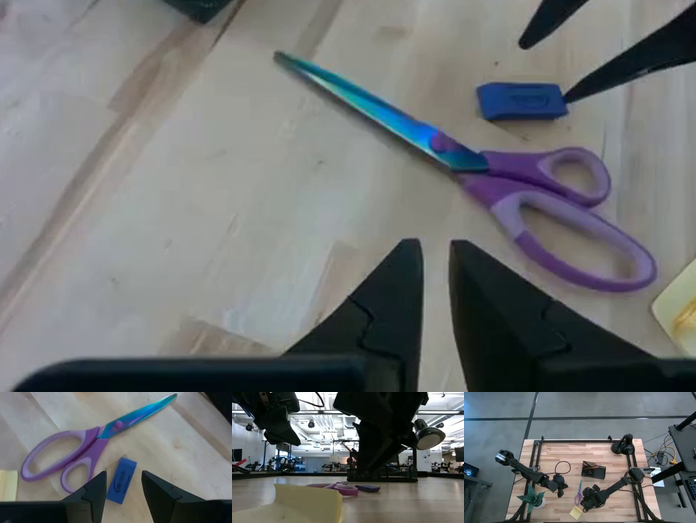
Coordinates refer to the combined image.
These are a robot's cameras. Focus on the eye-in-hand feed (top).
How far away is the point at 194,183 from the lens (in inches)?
7.96

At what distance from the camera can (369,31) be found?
25.2cm

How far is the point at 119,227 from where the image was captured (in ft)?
0.623

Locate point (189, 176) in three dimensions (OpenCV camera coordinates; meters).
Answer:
(-0.065, -0.008, 0.203)

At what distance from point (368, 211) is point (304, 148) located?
0.133ft

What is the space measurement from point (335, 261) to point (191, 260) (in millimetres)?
56

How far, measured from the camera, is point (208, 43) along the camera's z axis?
0.754 ft

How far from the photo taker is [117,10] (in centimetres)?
22.6

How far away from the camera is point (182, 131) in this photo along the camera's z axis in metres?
0.210

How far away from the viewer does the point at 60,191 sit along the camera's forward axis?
0.626 ft

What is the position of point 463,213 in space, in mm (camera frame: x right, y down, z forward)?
(55, 8, 220)

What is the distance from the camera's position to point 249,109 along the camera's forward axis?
0.220 metres

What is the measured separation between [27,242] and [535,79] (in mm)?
253

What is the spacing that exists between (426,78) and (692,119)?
0.181m

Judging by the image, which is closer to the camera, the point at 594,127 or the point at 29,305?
the point at 29,305

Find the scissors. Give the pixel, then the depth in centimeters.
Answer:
(509, 186), 22.2 centimeters

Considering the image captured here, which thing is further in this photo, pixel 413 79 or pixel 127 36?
pixel 413 79
